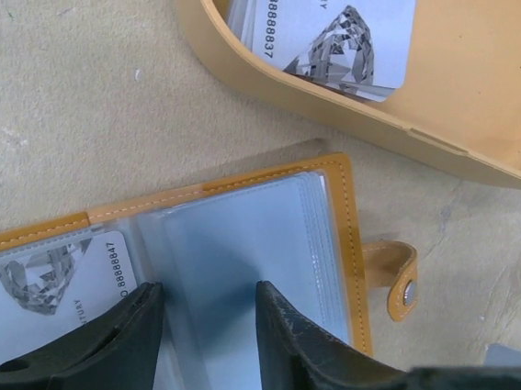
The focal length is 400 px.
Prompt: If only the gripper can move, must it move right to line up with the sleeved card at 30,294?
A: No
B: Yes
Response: A

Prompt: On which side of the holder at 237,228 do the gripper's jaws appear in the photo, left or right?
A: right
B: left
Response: B

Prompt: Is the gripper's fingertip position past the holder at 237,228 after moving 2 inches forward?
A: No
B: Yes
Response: B

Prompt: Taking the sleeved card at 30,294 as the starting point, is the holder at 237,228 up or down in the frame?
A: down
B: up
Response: B

